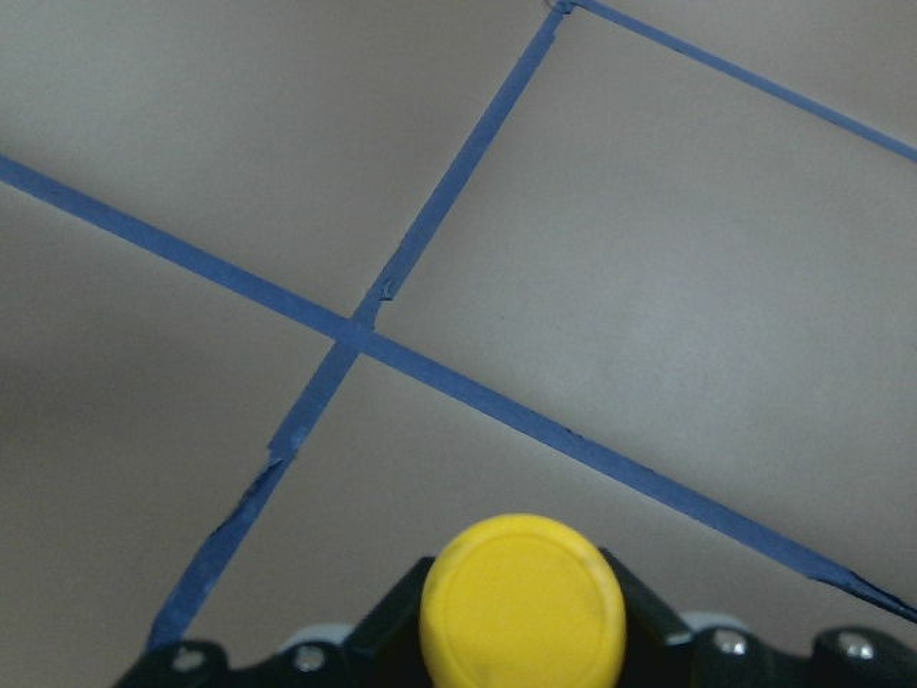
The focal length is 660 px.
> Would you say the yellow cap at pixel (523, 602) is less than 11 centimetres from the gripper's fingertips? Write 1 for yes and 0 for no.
1
